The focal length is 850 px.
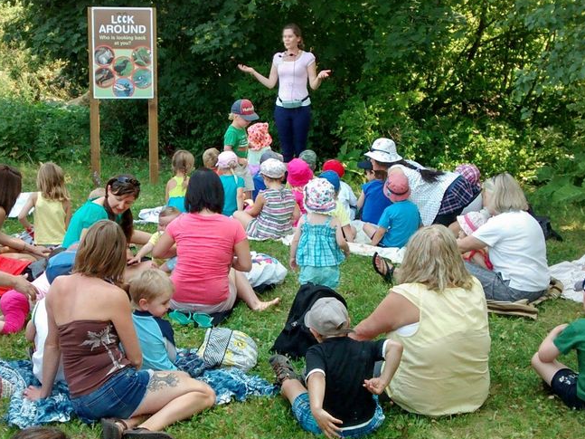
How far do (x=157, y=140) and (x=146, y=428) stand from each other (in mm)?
8214

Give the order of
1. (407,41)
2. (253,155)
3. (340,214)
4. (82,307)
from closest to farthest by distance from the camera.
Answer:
(82,307) < (340,214) < (253,155) < (407,41)

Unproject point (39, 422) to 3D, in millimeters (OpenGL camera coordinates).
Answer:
(-1427, -1141, -4741)

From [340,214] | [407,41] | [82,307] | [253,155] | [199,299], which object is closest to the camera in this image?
[82,307]

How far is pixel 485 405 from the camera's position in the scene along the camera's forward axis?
5.24m

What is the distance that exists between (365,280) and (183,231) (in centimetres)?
205

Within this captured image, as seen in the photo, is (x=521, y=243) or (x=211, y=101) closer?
(x=521, y=243)

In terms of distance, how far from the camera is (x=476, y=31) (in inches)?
517

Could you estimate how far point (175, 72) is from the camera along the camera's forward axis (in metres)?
13.2

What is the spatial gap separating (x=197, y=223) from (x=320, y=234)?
92cm

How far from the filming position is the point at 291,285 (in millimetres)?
7542

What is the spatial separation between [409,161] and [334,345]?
5.12m

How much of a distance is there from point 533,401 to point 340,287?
2455 mm

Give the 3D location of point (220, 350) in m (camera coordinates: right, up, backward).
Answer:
(-0.48, -0.87, -5.64)

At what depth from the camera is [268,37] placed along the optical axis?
12.9m

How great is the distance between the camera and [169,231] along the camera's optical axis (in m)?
6.34

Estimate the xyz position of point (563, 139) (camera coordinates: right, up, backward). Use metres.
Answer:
(4.00, 1.18, -12.80)

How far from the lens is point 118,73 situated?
37.3 ft

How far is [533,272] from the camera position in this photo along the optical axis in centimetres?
698

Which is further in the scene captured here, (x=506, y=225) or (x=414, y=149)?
(x=414, y=149)

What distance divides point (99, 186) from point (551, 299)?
6.32m

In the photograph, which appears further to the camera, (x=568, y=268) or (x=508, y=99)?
(x=508, y=99)

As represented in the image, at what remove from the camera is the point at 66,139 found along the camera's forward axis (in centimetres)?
1314
